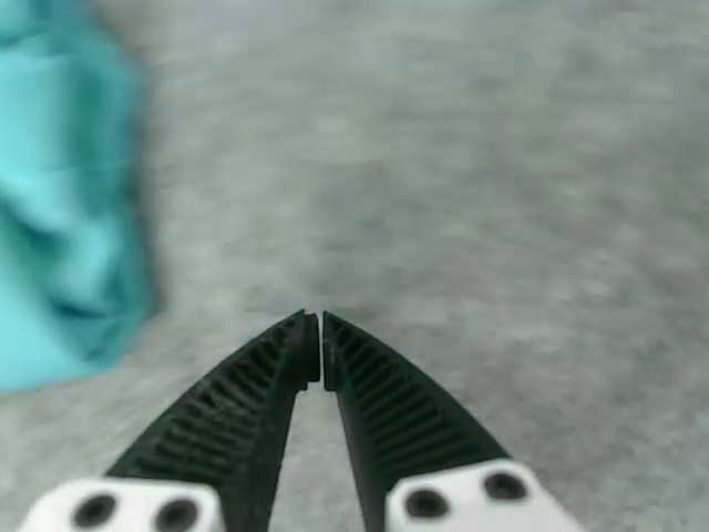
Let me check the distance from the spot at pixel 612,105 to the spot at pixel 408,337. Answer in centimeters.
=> The direct distance between the spot at pixel 612,105 and the spot at pixel 408,337 works out to 7.4 centimeters.
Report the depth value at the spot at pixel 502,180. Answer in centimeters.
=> From where the picture was taken, the spot at pixel 502,180 is about 12.1 centimeters away.
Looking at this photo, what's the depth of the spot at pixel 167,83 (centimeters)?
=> From the lens, the spot at pixel 167,83 is about 11.3 centimeters away.
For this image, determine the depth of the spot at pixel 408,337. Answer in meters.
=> The spot at pixel 408,337 lies at roughly 0.134 meters from the camera.
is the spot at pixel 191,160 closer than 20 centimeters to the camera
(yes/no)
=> yes
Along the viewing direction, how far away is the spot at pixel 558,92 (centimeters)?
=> The camera sees the spot at pixel 558,92 at a depth of 11.6 centimeters.
